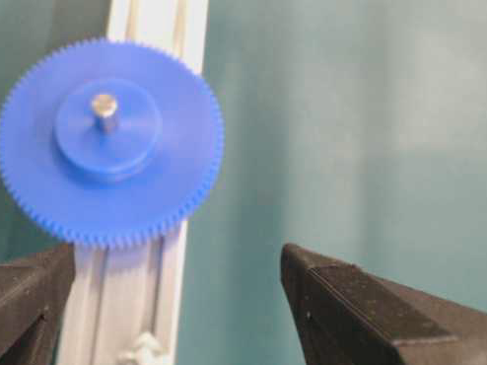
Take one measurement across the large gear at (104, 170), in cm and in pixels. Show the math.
True span ~ 12.0 cm
Opposite edges: (94, 245), (123, 42)
Span in pixels = sqrt((123 - 94)**2 + (245 - 42)**2) = 205 px
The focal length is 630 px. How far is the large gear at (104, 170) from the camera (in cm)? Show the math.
Depth = focal length * true span / span in pixels = 630 * 12.0 / 205 = 36.9 cm
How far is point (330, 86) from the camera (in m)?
0.440
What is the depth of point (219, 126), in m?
0.357
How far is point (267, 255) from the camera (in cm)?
37.7
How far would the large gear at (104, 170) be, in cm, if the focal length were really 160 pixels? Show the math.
Depth = focal length * true span / span in pixels = 160 * 12.0 / 205 = 9.4 cm
